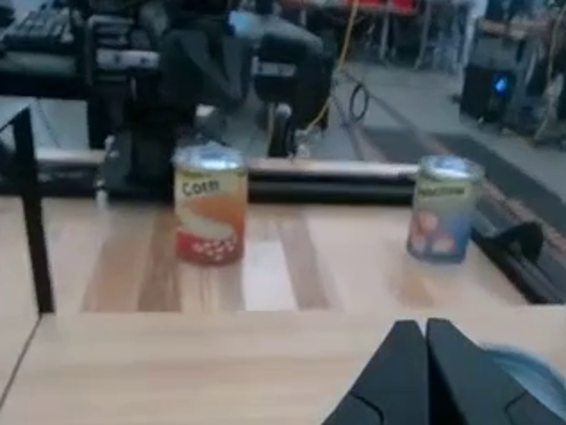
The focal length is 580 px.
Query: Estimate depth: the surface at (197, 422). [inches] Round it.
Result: 12 in
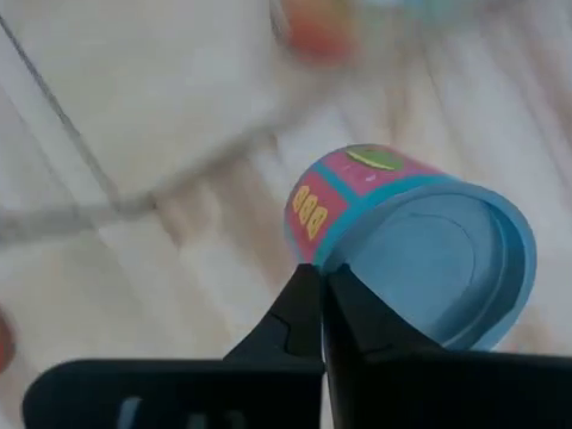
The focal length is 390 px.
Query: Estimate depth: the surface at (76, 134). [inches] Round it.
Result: 10 in
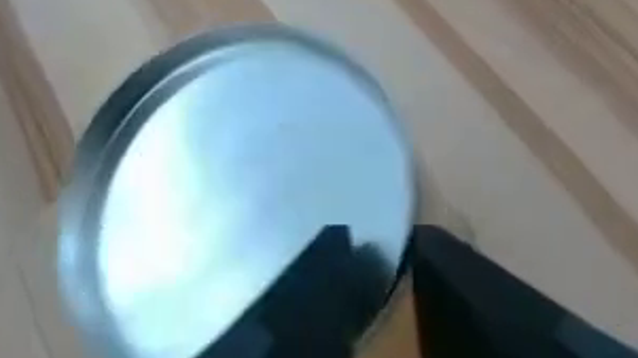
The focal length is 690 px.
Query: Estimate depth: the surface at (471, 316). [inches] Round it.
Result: 3 in
